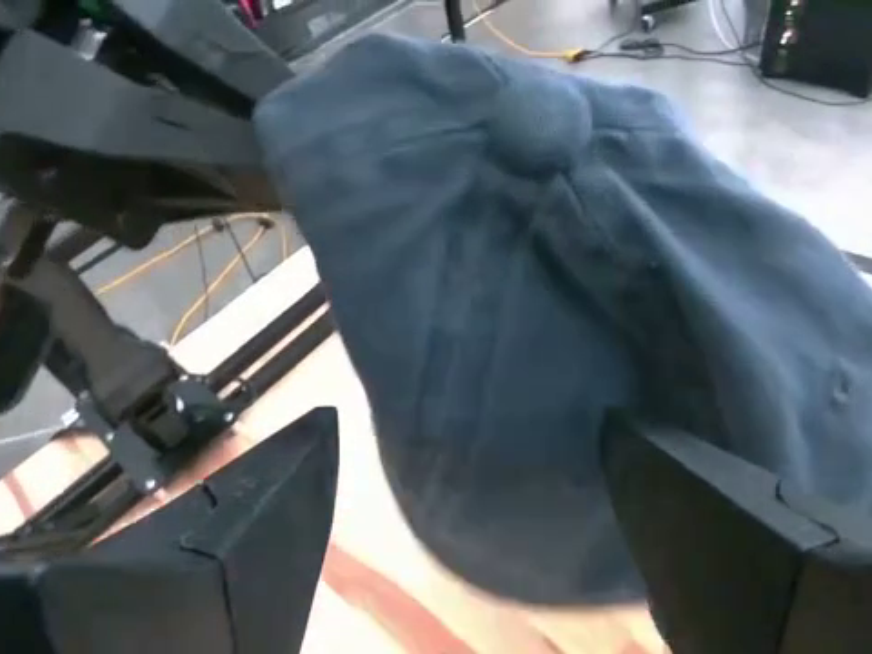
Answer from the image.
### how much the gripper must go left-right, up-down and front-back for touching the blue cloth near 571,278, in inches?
right by 0.7 inches, then up by 1.0 inches, then forward by 0.6 inches

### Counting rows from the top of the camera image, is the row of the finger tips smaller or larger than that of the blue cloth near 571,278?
larger

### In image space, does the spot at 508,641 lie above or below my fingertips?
below

